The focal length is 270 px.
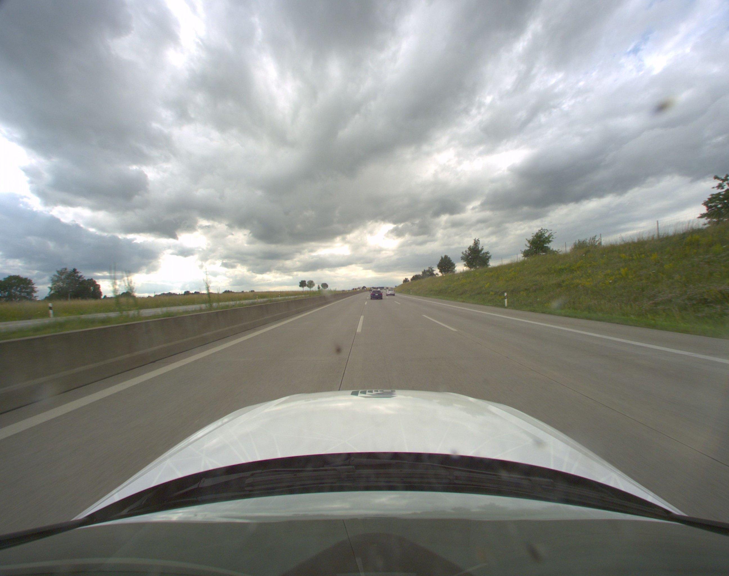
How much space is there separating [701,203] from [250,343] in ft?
105

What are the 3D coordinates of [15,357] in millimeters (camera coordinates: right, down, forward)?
(-4915, 979, 3791)

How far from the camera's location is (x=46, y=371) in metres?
4.12

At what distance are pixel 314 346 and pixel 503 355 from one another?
4.58m

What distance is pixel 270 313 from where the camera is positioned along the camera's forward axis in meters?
13.4

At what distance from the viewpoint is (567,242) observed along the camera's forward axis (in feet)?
101

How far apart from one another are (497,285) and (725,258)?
788 inches

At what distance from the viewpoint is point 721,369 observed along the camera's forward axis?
4790 mm

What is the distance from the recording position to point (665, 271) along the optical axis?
15.9 metres

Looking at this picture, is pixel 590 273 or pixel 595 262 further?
pixel 595 262

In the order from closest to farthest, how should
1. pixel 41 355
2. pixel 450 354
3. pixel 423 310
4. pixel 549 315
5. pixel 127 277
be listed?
1. pixel 41 355
2. pixel 450 354
3. pixel 127 277
4. pixel 549 315
5. pixel 423 310

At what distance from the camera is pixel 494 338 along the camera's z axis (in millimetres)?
7962

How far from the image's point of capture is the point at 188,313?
28.1 feet

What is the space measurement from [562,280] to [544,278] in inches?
141

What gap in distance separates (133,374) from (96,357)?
643 mm

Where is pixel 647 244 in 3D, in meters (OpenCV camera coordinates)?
(21.50, -3.22, 21.11)

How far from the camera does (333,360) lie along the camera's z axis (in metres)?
5.85

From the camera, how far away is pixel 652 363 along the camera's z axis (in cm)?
523

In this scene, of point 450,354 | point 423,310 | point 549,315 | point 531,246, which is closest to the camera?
point 450,354

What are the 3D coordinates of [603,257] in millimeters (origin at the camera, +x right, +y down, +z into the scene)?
(20410, -2503, 23756)

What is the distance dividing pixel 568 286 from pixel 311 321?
2009 centimetres

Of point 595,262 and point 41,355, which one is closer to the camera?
point 41,355

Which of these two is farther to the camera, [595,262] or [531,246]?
[531,246]
